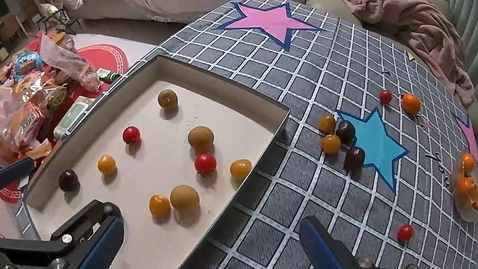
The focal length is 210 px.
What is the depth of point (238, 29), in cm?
35.2
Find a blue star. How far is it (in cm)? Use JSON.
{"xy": [383, 151], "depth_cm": 21.0}
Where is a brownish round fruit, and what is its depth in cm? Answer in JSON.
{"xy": [167, 99], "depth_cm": 25.3}
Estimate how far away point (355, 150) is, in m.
0.193
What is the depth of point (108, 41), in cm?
145.9
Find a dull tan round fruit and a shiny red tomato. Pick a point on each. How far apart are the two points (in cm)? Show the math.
Dull tan round fruit: at (184, 197), depth ~ 18.8 cm
Shiny red tomato: at (205, 162), depth ~ 20.4 cm
Offset in the image plane ~ 3.7 cm
Depth offset = 20.4 - 18.8 = 1.6 cm
Straight-line distance = sqrt(offset in the image plane**2 + depth offset**2) = sqrt(3.7**2 + 1.6**2) = 4.0 cm
